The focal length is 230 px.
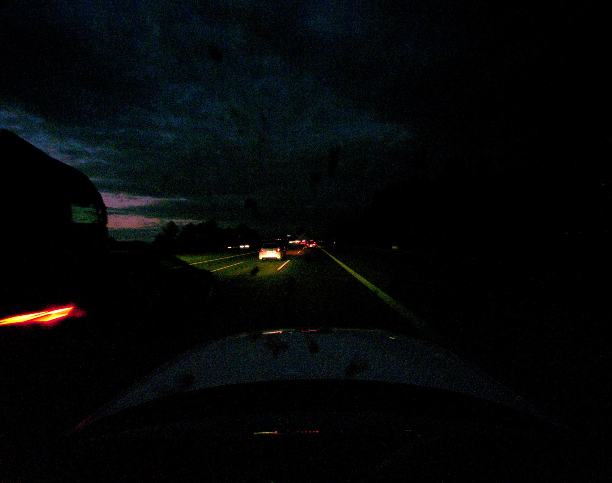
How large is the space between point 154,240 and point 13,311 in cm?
5728

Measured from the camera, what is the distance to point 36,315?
6.72 feet

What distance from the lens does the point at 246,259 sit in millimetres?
21094

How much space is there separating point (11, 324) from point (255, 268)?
11509mm

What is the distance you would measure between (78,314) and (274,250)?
1417 centimetres

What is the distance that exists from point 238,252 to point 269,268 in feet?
59.2

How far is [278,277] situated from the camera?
9.77 metres

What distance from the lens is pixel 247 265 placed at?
15.7 m

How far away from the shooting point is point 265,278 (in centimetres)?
967

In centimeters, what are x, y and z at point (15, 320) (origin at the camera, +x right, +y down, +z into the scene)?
(-245, 66, 191)

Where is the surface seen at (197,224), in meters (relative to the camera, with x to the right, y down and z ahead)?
(-33.18, -4.64, 67.35)

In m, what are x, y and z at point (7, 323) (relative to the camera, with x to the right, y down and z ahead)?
(-2.41, 0.66, 1.82)

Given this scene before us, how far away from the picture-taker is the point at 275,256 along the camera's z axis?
16366mm

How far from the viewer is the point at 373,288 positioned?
733cm

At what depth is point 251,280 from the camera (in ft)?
30.4

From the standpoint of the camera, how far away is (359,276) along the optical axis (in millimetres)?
9748
